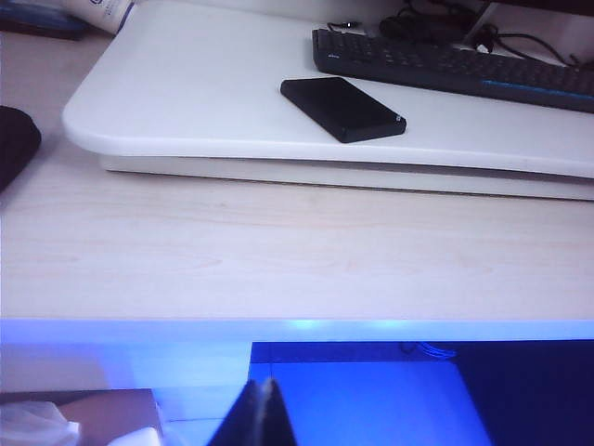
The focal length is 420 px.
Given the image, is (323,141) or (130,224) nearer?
(130,224)

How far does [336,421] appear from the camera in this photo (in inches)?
39.49

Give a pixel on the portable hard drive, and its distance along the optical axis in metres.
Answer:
(343,109), 0.411 metres

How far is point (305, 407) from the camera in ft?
3.342

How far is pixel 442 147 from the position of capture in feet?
1.340

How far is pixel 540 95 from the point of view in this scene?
539mm

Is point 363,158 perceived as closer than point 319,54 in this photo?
Yes

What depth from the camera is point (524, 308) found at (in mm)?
340

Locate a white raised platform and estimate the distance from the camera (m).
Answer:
(185,94), 0.410 m

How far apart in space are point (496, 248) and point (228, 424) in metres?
0.368

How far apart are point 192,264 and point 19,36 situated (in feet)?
1.752

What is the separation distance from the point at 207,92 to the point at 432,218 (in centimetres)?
25.6

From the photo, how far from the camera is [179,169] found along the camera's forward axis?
0.383 m

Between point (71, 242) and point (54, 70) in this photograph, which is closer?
point (71, 242)

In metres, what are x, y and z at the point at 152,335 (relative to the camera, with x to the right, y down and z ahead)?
(-0.102, 0.075, 0.284)

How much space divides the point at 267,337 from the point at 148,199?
0.165 meters

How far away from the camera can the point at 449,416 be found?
1.053 meters

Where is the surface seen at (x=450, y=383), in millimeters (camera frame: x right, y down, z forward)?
(387, 423, 1126)

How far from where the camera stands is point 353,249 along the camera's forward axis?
36.1cm

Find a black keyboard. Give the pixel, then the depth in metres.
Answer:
(455,68), 0.553 metres
